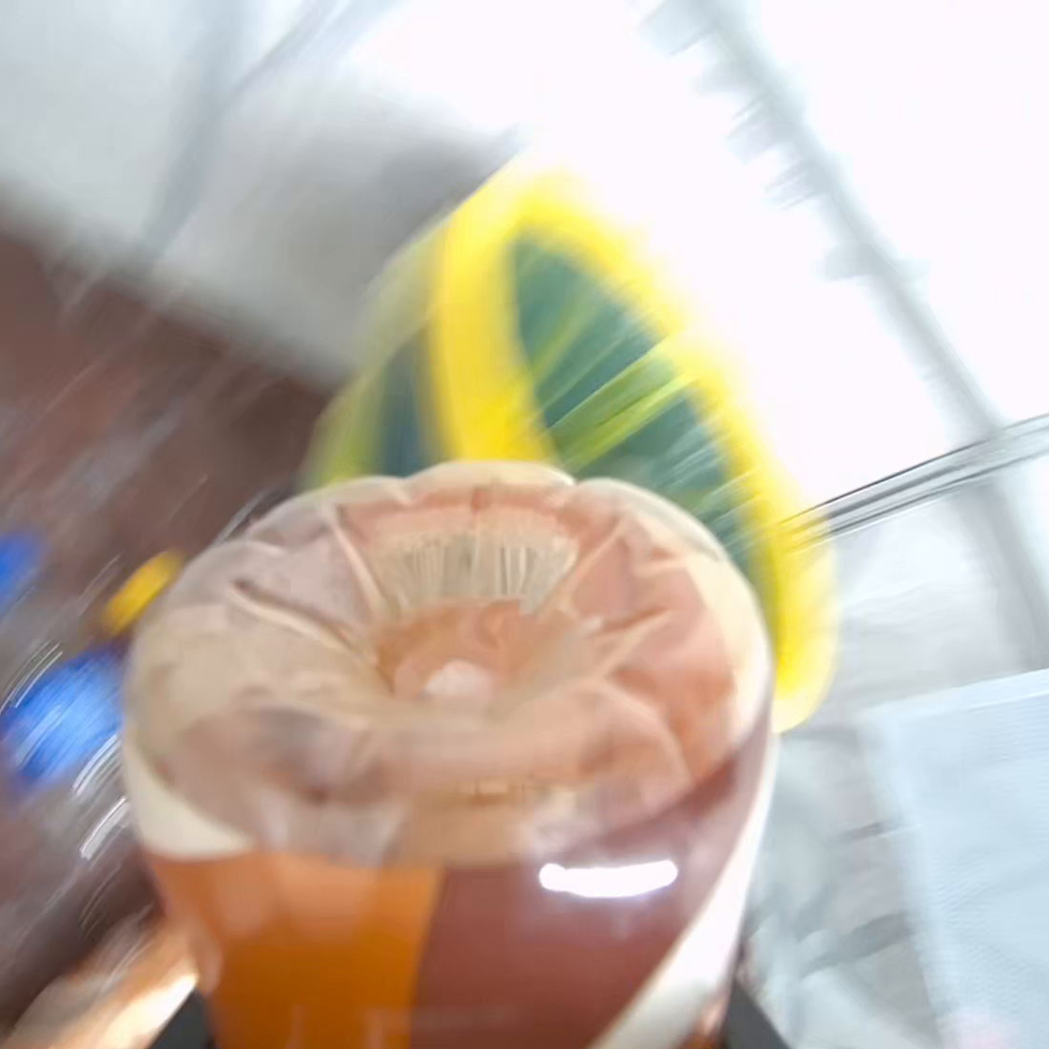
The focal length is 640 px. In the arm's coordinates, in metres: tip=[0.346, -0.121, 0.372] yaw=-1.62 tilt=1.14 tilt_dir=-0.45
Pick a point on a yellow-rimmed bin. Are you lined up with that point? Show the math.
Yellow-rimmed bin: pixel (597, 396)
Where the gripper would land if lowered straight down: (7, 963)
Offset right in the picture ≈ 0.202 m
Offset up in the picture ≈ 0.303 m
Picture right, in the arm's axes = (cos(yaw), sin(yaw)) = (cos(-1.62), sin(-1.62)) = (-0.049, -0.999)
Picture up, in the arm's axes = (-sin(yaw), cos(yaw)) = (0.999, -0.049)
Move = offset right * picture right + offset up * picture up = 0.202 * (-0.049, -0.999) + 0.303 * (0.999, -0.049) = (0.293, -0.217) m
Target = tip + move = (0.346, -0.121) + (0.293, -0.217) = (0.639, -0.338) m
Length of the move = sqrt(0.293^2 + (-0.217)^2) = 0.365 m
Lined up (within 0.02 m)? 0.365 >= 0.02, so no
